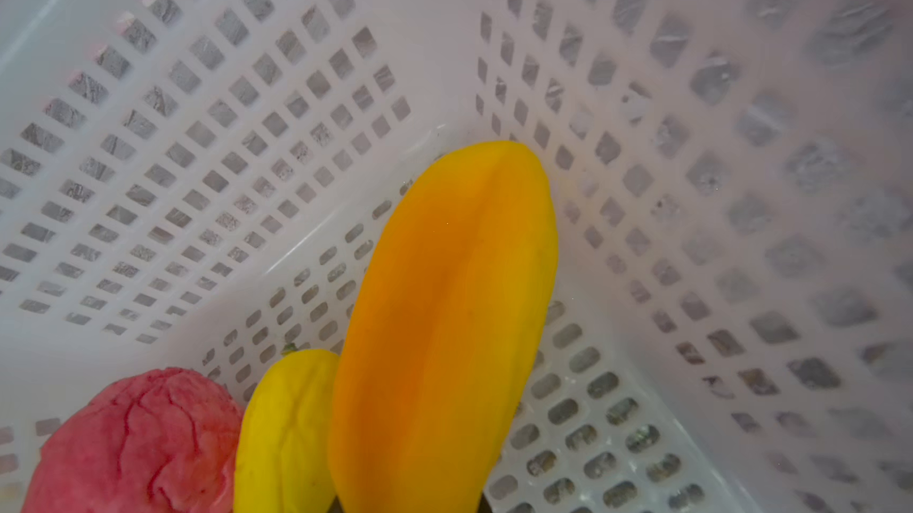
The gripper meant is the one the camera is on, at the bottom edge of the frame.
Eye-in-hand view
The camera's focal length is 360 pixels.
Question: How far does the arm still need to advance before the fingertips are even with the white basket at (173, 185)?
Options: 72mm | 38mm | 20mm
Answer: 72mm

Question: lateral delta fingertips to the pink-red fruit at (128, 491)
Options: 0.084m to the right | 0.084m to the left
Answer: 0.084m to the left

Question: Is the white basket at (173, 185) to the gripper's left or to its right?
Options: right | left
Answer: left

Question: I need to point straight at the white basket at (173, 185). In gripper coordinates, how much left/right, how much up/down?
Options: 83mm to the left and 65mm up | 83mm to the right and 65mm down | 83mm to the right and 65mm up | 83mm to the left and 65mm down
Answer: 83mm to the left and 65mm up

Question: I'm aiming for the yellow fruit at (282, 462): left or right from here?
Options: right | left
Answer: left

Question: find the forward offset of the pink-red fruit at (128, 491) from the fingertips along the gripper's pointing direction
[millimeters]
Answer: 12mm

